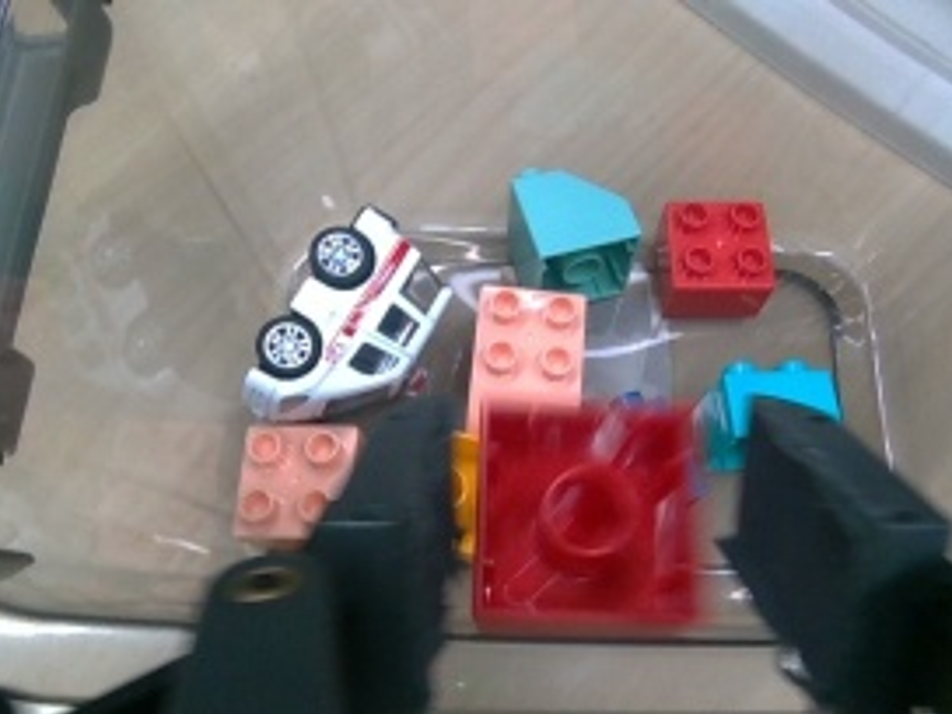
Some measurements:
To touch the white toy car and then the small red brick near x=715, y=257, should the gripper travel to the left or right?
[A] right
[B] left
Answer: [A] right
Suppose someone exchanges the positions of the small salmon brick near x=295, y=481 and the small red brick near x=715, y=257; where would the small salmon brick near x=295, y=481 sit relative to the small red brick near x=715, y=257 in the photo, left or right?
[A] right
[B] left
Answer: [A] right
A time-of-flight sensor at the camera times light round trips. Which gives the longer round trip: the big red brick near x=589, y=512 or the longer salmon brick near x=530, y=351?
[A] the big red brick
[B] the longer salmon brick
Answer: [B] the longer salmon brick
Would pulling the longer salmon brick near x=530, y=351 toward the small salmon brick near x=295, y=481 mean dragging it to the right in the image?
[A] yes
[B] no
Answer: [B] no
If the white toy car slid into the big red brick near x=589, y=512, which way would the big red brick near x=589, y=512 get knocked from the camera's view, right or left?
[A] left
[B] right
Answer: [B] right
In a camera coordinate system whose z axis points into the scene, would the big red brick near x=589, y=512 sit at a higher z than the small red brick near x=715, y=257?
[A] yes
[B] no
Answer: [B] no
